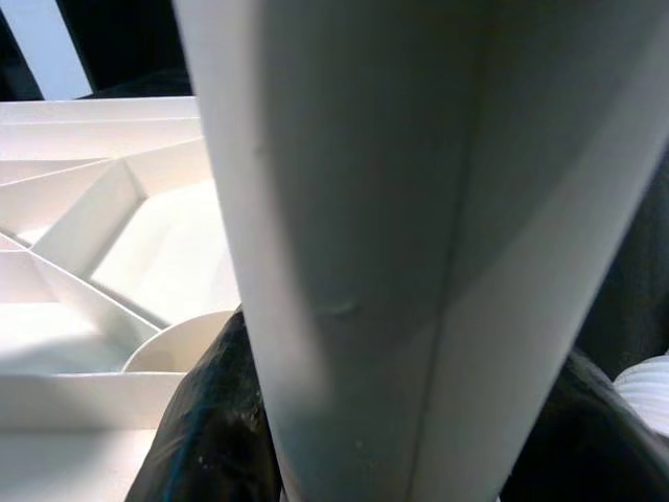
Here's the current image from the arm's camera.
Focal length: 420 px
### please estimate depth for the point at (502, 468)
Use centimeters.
approx. 6.1cm

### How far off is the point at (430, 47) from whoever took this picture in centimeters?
approx. 3.8cm

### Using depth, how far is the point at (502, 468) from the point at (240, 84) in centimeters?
approx. 6.3cm

